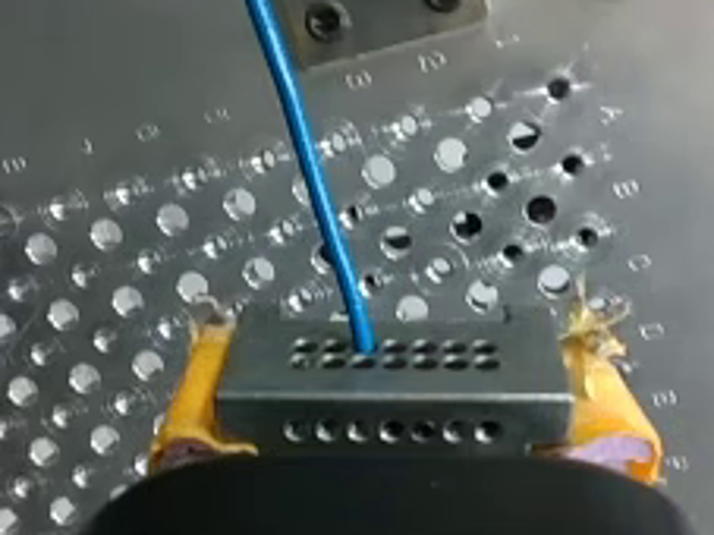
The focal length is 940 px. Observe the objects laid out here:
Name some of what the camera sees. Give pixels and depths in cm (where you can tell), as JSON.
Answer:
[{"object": "grey rectangular metal connector", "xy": [388, 372], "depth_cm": 11.6}, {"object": "thin blue cable", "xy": [294, 118]}]

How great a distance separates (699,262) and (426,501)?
18.9 cm

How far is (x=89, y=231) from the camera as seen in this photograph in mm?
272

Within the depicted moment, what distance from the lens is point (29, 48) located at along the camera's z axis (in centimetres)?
26.3

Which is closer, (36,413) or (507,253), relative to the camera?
(507,253)

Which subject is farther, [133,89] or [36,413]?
[36,413]

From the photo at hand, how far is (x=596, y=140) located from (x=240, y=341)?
0.151m

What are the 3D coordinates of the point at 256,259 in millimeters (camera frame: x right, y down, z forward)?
(-28, -2, 267)

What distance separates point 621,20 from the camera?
23.9 cm

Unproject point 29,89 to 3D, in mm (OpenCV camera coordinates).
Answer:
(-90, -49, 266)

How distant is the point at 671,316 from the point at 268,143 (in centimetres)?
12.0

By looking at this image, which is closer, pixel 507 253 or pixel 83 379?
pixel 507 253

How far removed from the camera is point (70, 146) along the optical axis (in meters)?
0.267

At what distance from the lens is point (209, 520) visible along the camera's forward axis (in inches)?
3.20

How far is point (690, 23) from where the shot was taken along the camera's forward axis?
0.778ft

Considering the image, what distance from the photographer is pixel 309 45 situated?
0.814 ft

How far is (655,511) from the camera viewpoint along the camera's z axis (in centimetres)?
8.2
